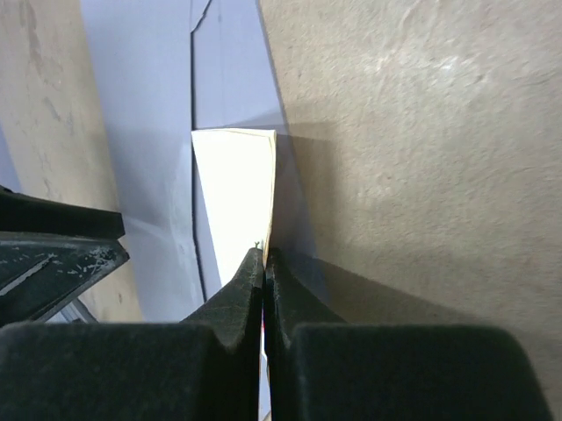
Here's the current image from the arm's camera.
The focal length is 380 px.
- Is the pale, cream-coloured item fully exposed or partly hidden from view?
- Partly hidden by the gripper.
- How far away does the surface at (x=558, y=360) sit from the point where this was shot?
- 8.9 centimetres
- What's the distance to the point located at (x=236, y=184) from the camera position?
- 15.2 centimetres
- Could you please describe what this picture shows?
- The picture is a close-up view of black gripper parts over a pale, flat-faced item and a bluish-grey item with a dark line along it, on a speckled surface.
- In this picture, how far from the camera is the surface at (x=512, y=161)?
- 8.3 centimetres
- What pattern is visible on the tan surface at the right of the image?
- The surface has a speckled pattern of small, lighter flecks.
